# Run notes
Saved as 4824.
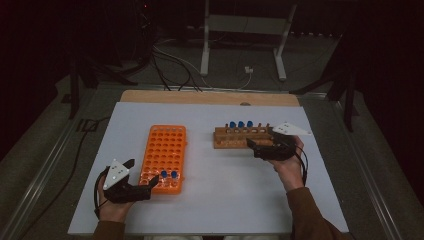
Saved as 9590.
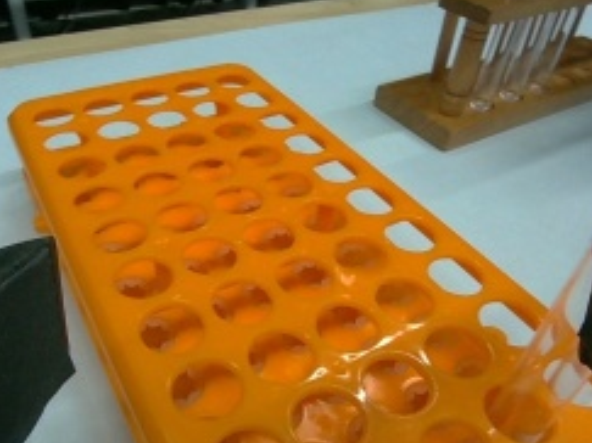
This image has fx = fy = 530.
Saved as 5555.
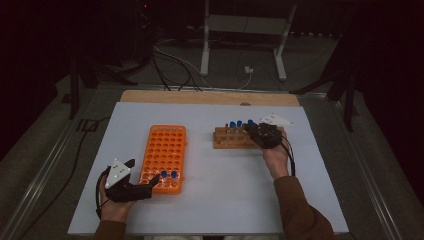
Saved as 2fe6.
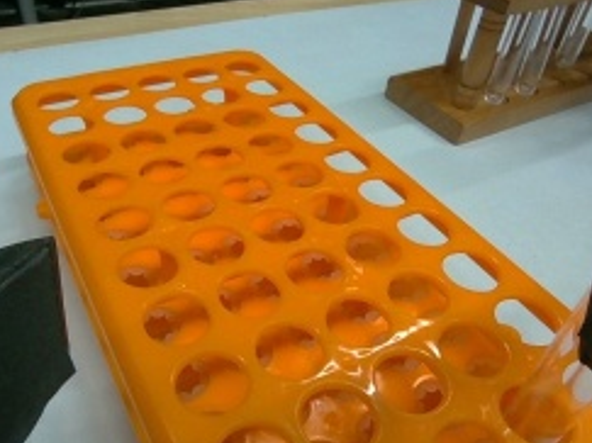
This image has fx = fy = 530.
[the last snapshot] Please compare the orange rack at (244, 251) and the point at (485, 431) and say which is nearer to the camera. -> the point at (485, 431)
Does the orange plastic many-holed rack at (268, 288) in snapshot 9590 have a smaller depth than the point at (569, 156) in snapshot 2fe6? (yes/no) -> yes
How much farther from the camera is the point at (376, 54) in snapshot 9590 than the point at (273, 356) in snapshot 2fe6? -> 298 mm
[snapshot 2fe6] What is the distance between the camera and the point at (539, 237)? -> 267 mm
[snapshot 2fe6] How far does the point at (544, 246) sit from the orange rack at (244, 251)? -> 165 mm
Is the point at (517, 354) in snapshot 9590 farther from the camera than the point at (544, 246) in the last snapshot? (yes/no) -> no
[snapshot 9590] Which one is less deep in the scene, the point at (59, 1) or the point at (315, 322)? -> the point at (315, 322)
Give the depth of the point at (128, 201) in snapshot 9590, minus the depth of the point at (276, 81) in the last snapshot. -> -70 mm
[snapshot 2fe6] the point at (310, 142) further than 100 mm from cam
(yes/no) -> yes
